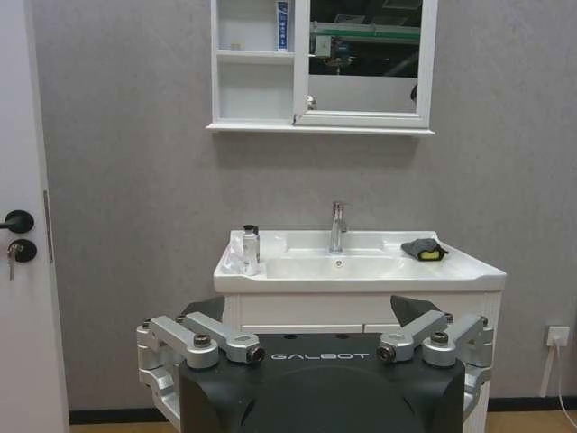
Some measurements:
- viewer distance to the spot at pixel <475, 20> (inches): 49.1
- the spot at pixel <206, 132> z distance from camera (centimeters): 126.1
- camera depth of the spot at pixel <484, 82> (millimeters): 1288
